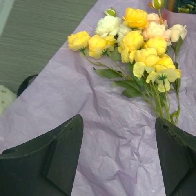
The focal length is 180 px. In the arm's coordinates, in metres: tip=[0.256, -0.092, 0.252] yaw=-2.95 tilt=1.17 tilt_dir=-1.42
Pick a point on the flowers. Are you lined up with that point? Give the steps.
Flowers: at (140, 44)
Spot straight below the gripper: (110, 138)
Error right in the image ≈ 0.056 m
Error up in the image ≈ 0.182 m
Image right, in the arm's axes = (cos(yaw), sin(yaw)) = (cos(-2.95), sin(-2.95)) = (-0.982, -0.190)
Image up, in the arm's axes = (-sin(yaw), cos(yaw)) = (0.190, -0.982)
Move = error right · image right + error up · image up = 0.056 · (-0.982, -0.190) + 0.182 · (0.190, -0.982) = (-0.020, -0.189) m
Goal = tip + move = (0.256, -0.092) + (-0.020, -0.189) = (0.236, -0.281) m
Length of the move = √((-0.020)² + (-0.189)²) = 0.190 m
Lined up (within 0.02 m)? 0.190 ≥ 0.02, so no
